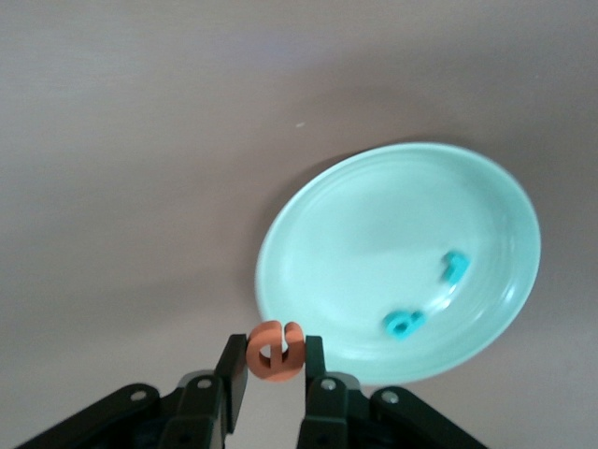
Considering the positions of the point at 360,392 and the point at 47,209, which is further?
the point at 47,209

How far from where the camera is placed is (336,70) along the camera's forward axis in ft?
0.713

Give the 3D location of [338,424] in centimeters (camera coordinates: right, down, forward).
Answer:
(1.0, 5.1, 9.3)

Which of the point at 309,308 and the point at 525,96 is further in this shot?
the point at 309,308

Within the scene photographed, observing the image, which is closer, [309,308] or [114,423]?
[114,423]

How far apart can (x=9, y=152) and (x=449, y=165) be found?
11.15 inches

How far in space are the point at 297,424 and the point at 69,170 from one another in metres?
0.301

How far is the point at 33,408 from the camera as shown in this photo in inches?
13.04

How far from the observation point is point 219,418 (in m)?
0.105

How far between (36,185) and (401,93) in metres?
0.246

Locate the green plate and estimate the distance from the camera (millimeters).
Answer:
[374, 215], 255 millimeters

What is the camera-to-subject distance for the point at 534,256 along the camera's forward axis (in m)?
0.251

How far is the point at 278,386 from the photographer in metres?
0.331

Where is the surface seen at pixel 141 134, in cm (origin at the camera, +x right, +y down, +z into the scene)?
(-10.1, -5.8, 22.8)

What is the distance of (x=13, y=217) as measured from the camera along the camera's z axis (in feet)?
0.817

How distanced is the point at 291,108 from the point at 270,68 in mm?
27

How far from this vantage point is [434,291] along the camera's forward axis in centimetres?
28.5

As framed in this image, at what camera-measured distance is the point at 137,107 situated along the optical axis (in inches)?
8.71
